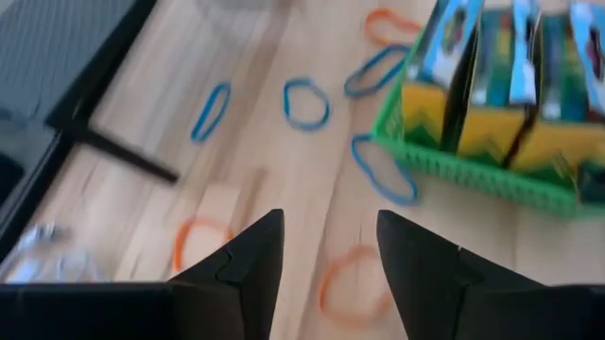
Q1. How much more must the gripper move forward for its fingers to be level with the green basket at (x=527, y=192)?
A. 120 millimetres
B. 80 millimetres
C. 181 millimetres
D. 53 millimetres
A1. B.

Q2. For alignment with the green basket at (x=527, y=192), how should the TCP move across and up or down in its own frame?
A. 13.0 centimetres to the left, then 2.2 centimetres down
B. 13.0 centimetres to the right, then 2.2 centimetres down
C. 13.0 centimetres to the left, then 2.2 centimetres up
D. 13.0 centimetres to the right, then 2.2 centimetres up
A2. B.

